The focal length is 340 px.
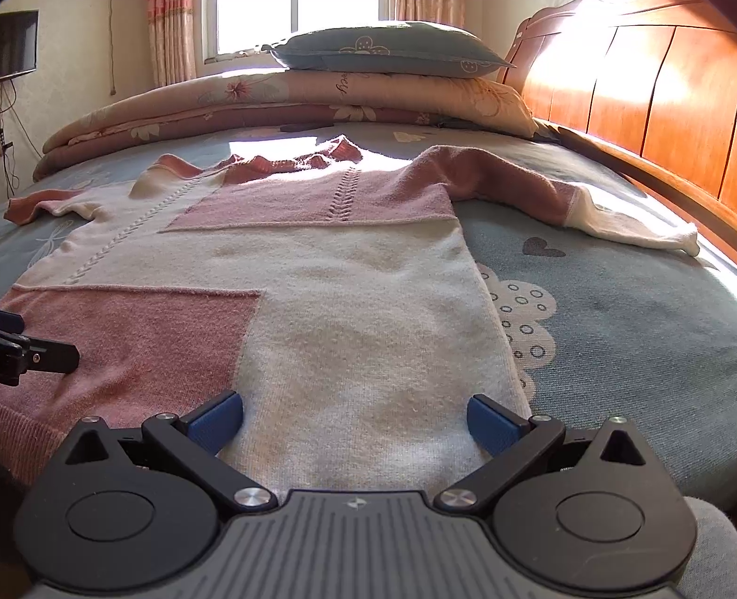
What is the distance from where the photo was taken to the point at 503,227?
31.2cm

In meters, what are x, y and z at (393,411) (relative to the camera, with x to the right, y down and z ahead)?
(0.011, 0.049, 0.148)

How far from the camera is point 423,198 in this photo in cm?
32.5

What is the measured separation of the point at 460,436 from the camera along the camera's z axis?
138mm

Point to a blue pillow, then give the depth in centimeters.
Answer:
(387, 52), 82.0 centimeters

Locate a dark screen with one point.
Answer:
(15, 45)

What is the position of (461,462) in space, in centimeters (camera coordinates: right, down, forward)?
(3.8, 6.5, 12.7)

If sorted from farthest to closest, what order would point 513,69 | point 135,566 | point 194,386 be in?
point 513,69 > point 194,386 > point 135,566

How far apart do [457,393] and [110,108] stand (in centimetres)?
150.3

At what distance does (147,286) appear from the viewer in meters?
0.218

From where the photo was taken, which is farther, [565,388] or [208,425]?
[565,388]

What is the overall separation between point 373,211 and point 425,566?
0.305m

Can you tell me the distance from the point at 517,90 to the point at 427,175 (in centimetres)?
131.7

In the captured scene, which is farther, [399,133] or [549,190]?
[399,133]

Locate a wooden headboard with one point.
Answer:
(650, 101)

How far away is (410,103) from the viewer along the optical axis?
918 millimetres

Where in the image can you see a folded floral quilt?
[298,101]

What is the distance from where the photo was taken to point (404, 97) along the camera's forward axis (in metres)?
0.904

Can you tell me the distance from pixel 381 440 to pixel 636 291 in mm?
245

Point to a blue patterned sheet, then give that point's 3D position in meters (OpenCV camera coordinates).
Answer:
(626, 331), at (0.179, 0.019, 0.193)

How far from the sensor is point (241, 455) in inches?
4.92

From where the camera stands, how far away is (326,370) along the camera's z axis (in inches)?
6.56
